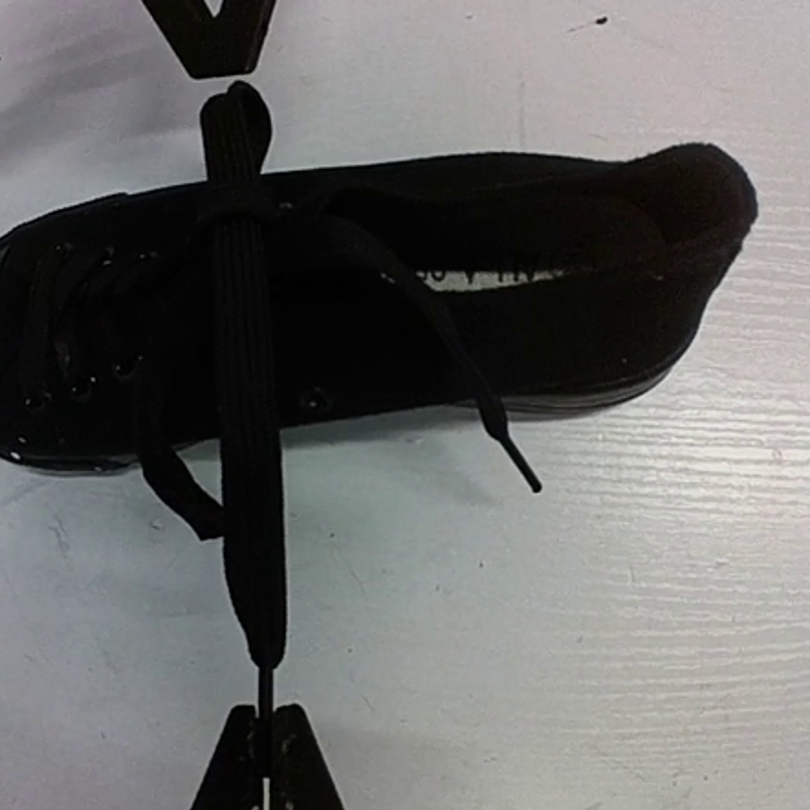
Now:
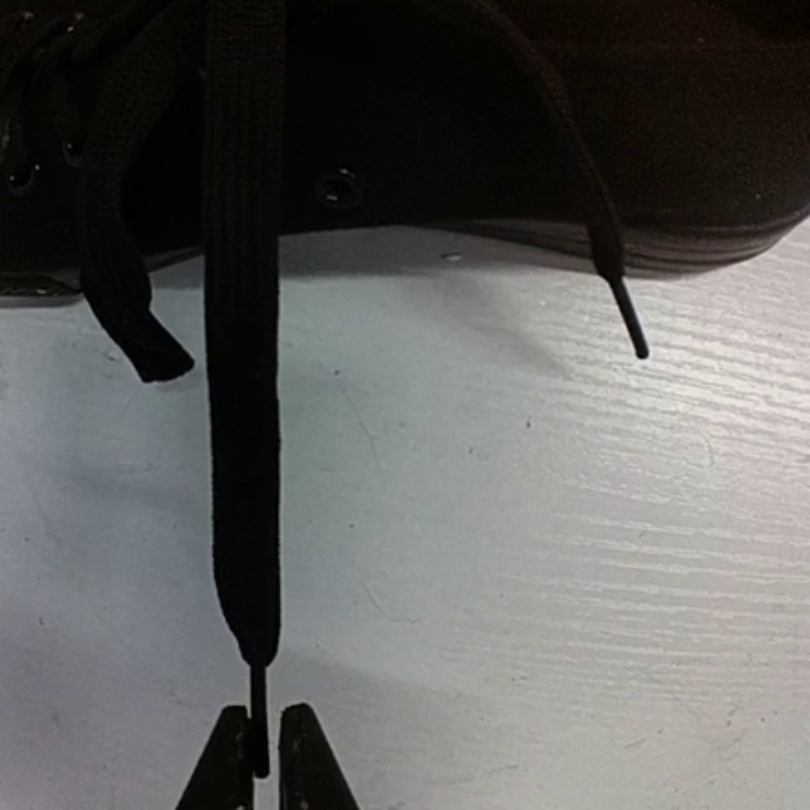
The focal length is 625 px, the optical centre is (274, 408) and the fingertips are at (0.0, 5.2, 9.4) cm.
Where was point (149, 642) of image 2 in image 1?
[194, 748]
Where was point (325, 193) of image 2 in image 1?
[307, 402]
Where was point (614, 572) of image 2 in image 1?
[560, 671]
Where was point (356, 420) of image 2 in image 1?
[348, 570]
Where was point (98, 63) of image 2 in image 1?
[135, 303]
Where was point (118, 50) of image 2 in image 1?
[148, 295]
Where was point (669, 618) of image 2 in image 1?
[610, 703]
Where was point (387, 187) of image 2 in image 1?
[348, 394]
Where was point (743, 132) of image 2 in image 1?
[600, 324]
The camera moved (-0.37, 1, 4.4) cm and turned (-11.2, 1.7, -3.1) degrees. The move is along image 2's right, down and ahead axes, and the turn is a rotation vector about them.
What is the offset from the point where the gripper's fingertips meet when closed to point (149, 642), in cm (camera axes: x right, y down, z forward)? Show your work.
Match in image 1: (194, 748)
Lens distortion: too large to triangulate
Depth by eye: about 15.5 cm
Right of the camera: about -3.3 cm
Down from the camera: about 6.2 cm
From the fingertips = (right, down, depth) - fingertips = (-3.3, 6.2, 15.5) - (0.0, 5.2, 9.4) = (-3.3, 1.0, 6.1) cm
Is that point where the fingertips would close? no
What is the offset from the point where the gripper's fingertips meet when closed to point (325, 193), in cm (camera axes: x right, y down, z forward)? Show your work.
Match in image 1: (307, 402)
Lens distortion: too large to triangulate
Depth by eye: about 10.2 cm
Right of the camera: about 0.9 cm
Down from the camera: about -3.7 cm
From the fingertips = (right, down, depth) - fingertips = (0.9, -3.7, 10.2) - (0.0, 5.2, 9.4) = (0.9, -8.9, 0.8) cm
Is that point where the fingertips would close? no
